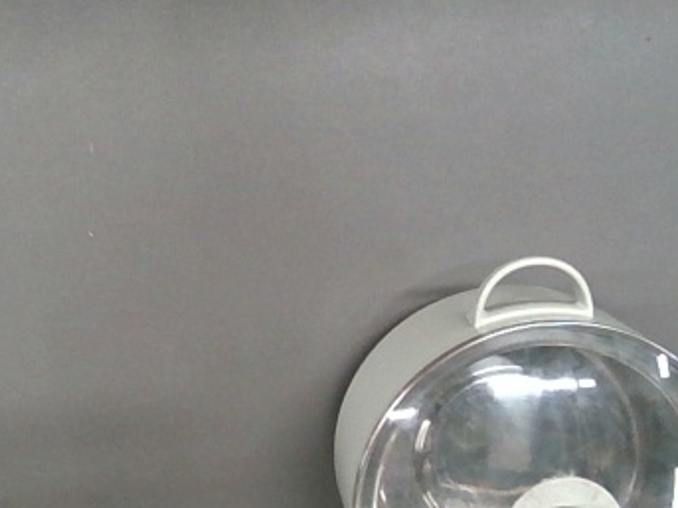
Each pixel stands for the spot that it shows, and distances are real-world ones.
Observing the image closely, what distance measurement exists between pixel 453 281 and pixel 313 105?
0.547 ft

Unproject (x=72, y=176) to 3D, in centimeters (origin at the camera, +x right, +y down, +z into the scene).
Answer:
(-19.7, -5.7, 55.5)

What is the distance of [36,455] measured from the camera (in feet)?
1.885

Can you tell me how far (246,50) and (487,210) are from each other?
21.0 cm

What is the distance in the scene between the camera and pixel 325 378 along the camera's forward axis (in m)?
0.588

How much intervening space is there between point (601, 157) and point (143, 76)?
0.338 metres

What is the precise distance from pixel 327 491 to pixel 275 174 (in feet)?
0.825

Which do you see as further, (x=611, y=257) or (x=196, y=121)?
(x=611, y=257)

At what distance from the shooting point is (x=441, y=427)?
1.872 ft

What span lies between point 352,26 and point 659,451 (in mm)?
363

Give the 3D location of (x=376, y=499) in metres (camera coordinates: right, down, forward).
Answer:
(0.024, 0.155, 0.475)

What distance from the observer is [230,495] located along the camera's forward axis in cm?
59.2

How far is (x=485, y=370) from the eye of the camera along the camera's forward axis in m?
0.552

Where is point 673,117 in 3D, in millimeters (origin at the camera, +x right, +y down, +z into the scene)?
(239, -96, 590)

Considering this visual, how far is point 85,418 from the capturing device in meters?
0.575

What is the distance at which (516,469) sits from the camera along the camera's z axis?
580 mm

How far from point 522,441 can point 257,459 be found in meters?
0.203

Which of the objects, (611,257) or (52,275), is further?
(611,257)

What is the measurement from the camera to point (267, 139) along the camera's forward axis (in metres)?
0.565

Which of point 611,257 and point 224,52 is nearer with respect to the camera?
point 224,52

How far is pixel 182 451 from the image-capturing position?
58.5cm
